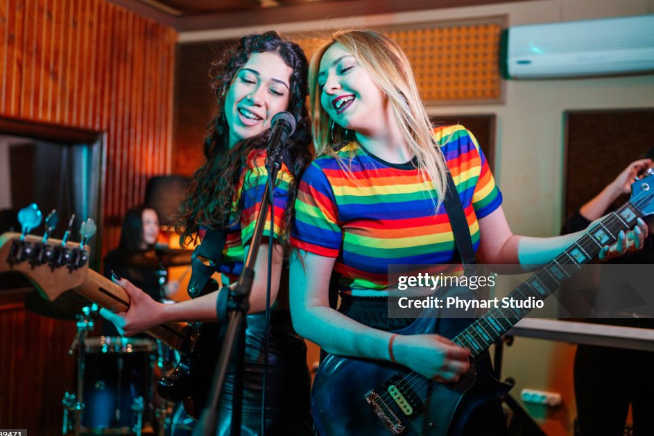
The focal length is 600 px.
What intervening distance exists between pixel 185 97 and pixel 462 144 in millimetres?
4253

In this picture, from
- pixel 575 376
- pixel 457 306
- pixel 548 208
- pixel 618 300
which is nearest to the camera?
pixel 457 306

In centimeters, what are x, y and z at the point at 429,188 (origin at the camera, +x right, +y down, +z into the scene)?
(27, -8, 157)

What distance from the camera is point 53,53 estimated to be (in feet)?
13.8

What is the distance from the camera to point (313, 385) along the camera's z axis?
1.65 m

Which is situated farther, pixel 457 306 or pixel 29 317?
pixel 29 317

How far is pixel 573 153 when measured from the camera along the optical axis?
419cm

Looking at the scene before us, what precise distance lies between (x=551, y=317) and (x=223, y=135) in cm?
239

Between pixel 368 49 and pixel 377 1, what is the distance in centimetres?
337

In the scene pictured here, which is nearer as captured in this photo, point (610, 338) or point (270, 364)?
point (270, 364)

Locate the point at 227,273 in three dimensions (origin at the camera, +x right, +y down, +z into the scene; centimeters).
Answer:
(-30, 17, 180)

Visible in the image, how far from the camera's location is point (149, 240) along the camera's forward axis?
441cm

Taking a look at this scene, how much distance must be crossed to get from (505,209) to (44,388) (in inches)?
139

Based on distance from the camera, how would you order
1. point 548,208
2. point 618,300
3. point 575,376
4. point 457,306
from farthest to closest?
point 548,208 > point 575,376 > point 618,300 > point 457,306

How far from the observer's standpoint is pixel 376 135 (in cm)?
165

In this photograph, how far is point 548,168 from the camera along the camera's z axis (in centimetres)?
429

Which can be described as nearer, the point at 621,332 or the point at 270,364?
the point at 270,364

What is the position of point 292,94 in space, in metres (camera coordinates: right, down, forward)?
(-0.11, -0.41, 1.99)

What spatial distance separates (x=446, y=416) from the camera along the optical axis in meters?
1.49

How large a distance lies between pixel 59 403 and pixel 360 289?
12.0 feet

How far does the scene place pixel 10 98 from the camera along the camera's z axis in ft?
12.8

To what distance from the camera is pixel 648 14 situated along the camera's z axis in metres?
3.94

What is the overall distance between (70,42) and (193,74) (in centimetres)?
128
